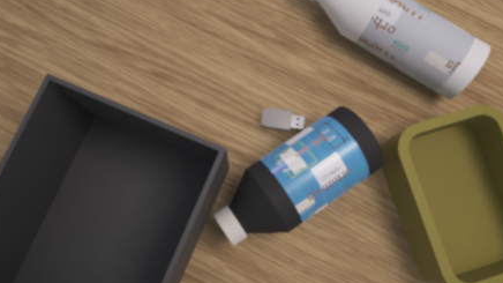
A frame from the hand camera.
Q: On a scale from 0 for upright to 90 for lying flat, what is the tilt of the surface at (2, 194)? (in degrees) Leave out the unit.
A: 0
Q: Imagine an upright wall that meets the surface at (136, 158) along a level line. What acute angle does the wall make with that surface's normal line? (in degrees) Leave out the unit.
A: 0
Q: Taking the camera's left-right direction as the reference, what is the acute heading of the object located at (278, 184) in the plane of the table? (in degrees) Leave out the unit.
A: 34
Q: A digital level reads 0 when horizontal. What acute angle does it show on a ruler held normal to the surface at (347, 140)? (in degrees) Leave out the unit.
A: 85
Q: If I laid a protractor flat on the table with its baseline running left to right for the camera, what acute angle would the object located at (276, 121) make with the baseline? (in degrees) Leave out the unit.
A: 8
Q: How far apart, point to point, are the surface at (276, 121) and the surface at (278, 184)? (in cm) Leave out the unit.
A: 8.0
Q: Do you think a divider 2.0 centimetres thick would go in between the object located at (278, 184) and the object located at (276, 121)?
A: Nope
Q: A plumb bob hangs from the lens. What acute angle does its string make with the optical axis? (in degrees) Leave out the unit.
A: 11
